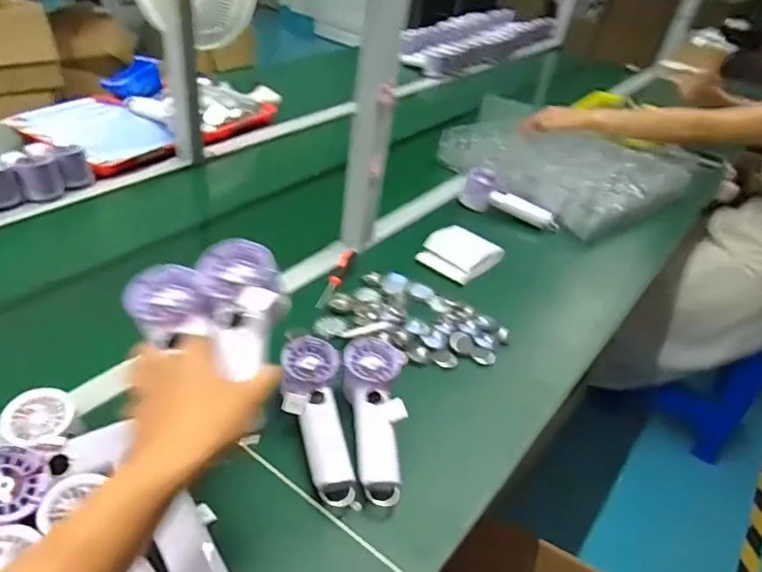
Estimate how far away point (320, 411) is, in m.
0.58
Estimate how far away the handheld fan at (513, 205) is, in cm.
105.0
